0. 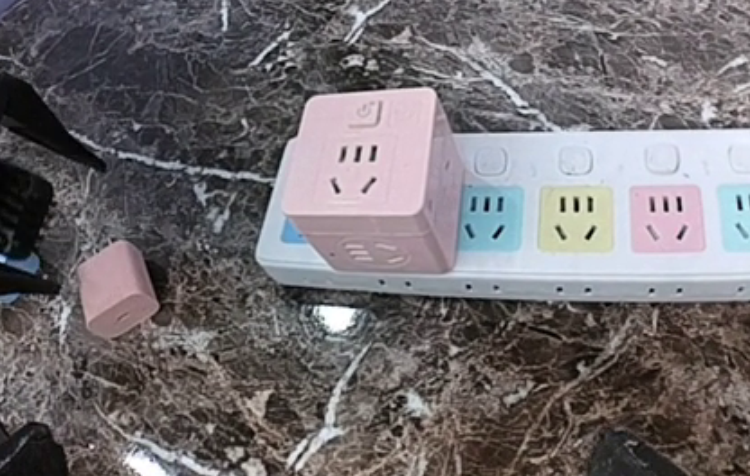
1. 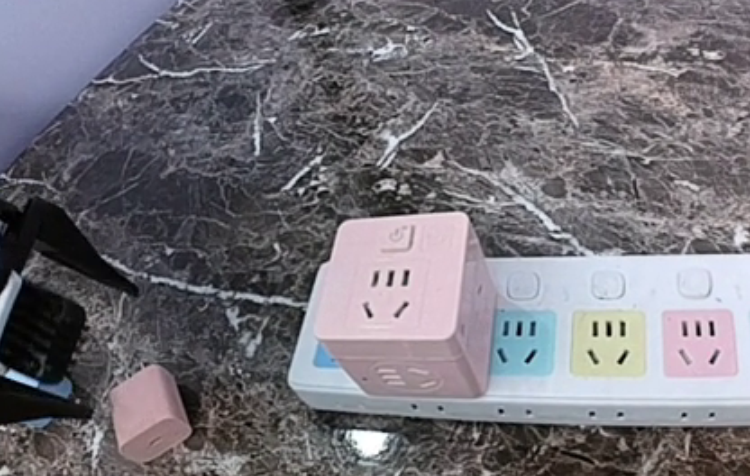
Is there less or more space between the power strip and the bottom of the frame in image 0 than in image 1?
More.
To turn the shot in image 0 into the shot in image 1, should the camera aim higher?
Yes.
